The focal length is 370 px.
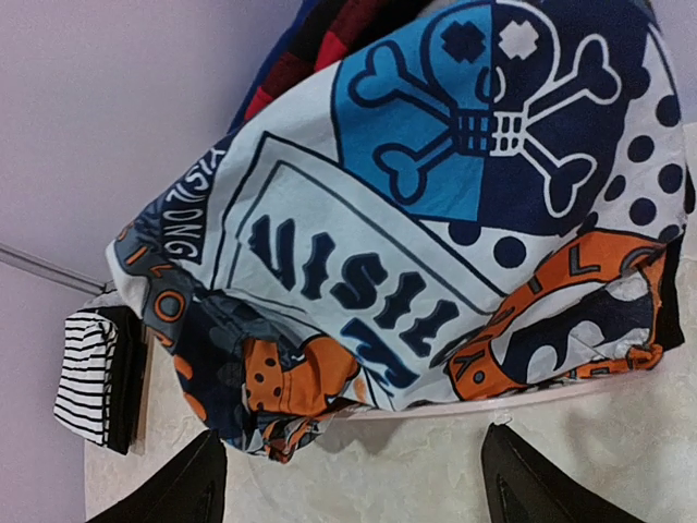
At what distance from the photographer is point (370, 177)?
130 mm

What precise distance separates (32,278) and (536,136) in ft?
2.802

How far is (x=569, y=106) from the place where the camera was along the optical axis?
9.7 centimetres

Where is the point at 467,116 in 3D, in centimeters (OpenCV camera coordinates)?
(3.8, -4.6, 11.0)

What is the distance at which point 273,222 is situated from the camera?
0.495 feet

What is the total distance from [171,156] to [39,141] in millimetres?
156

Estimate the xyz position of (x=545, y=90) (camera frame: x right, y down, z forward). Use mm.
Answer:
(61, -53, 97)

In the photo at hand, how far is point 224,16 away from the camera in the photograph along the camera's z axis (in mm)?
195

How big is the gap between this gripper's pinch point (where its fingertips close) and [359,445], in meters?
0.224

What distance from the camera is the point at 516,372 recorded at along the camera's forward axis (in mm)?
192

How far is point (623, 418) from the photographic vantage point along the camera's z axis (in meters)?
0.195

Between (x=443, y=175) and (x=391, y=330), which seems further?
(x=391, y=330)

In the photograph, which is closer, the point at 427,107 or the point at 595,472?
the point at 427,107

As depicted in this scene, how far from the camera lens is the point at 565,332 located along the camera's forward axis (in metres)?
0.187

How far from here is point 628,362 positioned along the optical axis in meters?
0.152

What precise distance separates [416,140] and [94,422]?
0.550m

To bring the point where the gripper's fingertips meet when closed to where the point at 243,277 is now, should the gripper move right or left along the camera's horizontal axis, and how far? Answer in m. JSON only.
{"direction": "left", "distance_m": 0.054}

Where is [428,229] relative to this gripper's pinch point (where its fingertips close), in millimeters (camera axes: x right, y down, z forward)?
(27, -64, 40)

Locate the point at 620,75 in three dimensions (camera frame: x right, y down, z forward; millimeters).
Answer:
(85, -58, 86)

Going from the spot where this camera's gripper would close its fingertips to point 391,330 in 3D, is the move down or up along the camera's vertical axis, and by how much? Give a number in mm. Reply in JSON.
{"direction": "up", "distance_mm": 22}

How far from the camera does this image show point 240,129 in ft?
0.430

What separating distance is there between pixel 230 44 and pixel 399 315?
209mm

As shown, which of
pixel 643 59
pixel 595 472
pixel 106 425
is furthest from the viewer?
pixel 106 425

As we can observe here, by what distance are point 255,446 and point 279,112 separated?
21.1cm

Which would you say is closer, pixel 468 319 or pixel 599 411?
pixel 468 319

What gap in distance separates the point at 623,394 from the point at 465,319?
0.573ft

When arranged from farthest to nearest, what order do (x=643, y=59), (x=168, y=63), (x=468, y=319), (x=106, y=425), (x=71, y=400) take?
(x=71, y=400)
(x=106, y=425)
(x=168, y=63)
(x=468, y=319)
(x=643, y=59)
